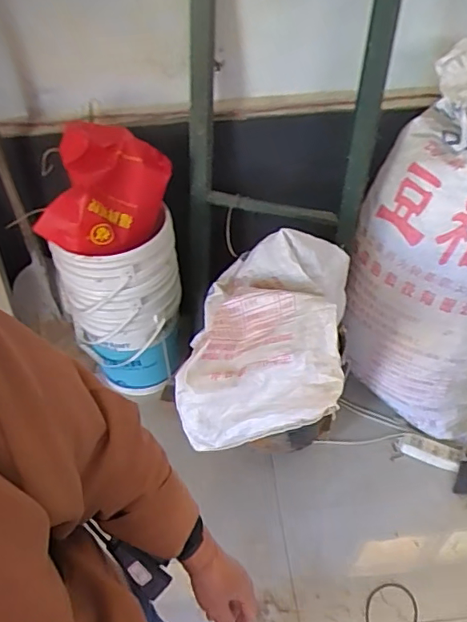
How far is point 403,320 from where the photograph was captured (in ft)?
4.383

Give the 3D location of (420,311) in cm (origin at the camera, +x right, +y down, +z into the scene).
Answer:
(46.3, 0.1, 131.3)

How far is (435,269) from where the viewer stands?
127.0 centimetres

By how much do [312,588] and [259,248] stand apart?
839mm

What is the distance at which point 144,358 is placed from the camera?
1656 mm

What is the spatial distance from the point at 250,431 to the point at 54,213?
0.709 m

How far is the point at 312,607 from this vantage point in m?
1.248

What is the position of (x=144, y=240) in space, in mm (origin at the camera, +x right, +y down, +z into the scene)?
(-222, -177, 1322)

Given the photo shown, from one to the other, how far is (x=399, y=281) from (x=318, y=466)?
1.916ft

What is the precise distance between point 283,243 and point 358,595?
86.0 centimetres

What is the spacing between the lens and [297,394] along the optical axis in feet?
3.363

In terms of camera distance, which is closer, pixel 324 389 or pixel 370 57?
pixel 324 389

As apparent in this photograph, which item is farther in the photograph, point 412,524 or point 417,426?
point 417,426

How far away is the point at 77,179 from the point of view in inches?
50.90

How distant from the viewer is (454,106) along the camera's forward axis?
1192 mm

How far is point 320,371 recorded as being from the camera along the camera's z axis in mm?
1020

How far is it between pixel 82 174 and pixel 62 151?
0.360 ft

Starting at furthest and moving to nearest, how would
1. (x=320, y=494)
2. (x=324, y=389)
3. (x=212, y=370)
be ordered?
1. (x=320, y=494)
2. (x=212, y=370)
3. (x=324, y=389)

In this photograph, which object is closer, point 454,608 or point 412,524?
point 454,608

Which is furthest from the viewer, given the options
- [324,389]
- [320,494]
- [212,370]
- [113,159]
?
[320,494]

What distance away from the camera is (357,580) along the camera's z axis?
4.219 feet

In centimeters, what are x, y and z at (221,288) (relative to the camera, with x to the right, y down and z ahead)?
(-3.1, -5.8, 134.0)

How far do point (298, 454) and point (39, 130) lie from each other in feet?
3.871
